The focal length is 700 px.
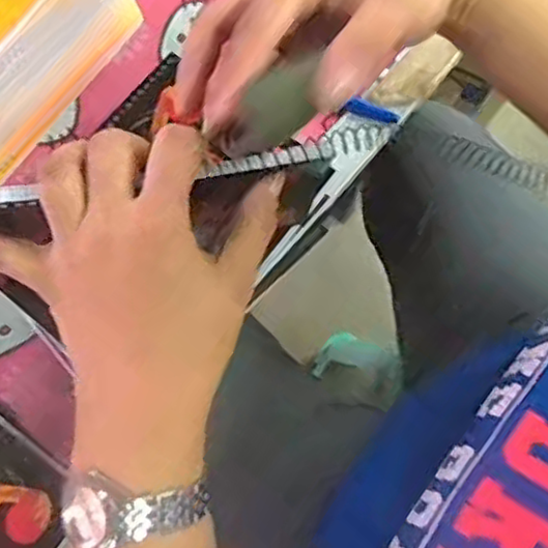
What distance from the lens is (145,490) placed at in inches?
11.26

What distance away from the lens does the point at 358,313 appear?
1180mm

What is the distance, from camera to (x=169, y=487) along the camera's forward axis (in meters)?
0.290

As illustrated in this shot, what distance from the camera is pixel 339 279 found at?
1164 millimetres

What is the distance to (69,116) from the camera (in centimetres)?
56.0

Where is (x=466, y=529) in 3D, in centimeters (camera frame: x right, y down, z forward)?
(6.9, 9.0, 27.4)

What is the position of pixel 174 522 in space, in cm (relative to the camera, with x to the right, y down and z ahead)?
(-3.9, 9.4, 29.0)

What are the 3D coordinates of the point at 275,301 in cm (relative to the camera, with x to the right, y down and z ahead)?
(0.1, 4.0, 117.8)

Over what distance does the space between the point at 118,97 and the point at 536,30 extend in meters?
0.346

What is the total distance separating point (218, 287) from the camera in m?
0.297

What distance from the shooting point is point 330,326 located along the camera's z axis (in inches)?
46.67

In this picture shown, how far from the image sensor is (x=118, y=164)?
0.306 m

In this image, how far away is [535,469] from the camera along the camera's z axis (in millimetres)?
274
